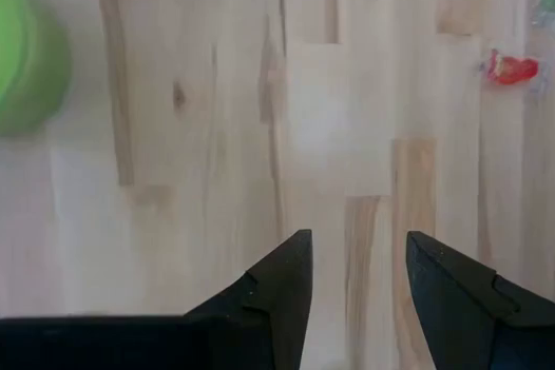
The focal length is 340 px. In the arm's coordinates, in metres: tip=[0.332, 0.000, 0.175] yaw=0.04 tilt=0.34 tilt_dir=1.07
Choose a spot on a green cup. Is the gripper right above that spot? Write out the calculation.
Green cup: pixel (30, 59)
Spot straight below the gripper: (304, 197)
Offset right in the picture ~ -0.156 m
Offset up in the picture ~ 0.084 m
Picture right, in the arm's axes = (cos(yaw), sin(yaw)) = (cos(0.04), sin(0.04)) = (0.999, 0.040)
Picture up, in the arm's axes = (-sin(yaw), cos(yaw)) = (-0.040, 0.999)
Move = offset right * picture right + offset up * picture up = -0.156 * (0.999, 0.040) + 0.084 * (-0.040, 0.999) = (-0.159, 0.078) m
New position = tip + move = (0.332, 0.000) + (-0.159, 0.078) = (0.173, 0.078) m
Distance to move = sqrt((-0.159)**2 + 0.078**2) = 0.177 m
Lined up (within 0.02 m)? 0.177 >= 0.02, so no
